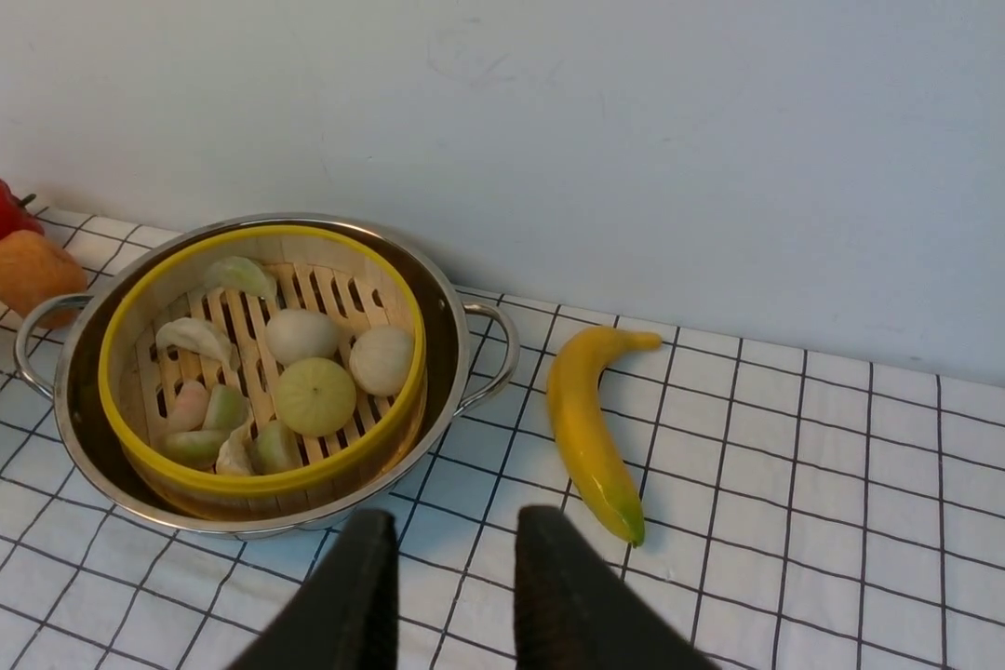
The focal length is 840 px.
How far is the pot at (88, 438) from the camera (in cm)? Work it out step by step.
True span ≈ 27.7 cm
Edge pixels: (86, 478), (428, 259)
Apparent span = √((428 − 86)² + (478 − 259)²) = 406 px
Depth = focal length × true span ÷ apparent span = 840 × 27.7 ÷ 406 = 57.3 cm
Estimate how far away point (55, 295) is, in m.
0.675
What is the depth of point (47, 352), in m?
0.676
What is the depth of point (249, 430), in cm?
58.4
